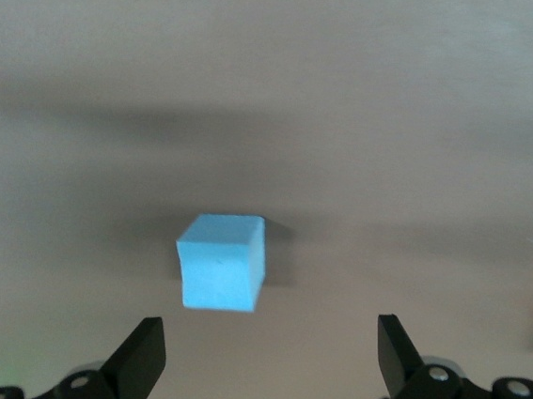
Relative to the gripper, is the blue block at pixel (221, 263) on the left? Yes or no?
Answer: yes
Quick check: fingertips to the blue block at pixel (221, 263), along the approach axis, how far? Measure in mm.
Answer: 102 millimetres more.
